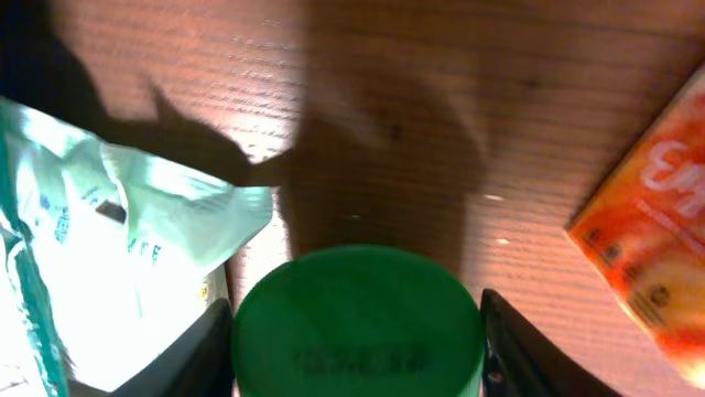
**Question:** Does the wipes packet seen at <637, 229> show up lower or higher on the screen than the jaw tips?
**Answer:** Higher

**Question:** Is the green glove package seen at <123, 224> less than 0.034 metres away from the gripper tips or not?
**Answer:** No

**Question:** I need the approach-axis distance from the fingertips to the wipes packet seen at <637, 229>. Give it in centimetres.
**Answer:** 0.9 centimetres

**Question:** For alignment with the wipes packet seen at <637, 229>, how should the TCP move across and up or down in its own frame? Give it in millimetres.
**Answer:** Right 75 millimetres, then up 25 millimetres

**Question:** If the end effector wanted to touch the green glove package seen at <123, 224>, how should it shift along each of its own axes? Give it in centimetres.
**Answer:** Left 5.8 centimetres, then up 2.7 centimetres, then forward 0.8 centimetres

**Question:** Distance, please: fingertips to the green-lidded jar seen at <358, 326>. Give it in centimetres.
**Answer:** 1.7 centimetres

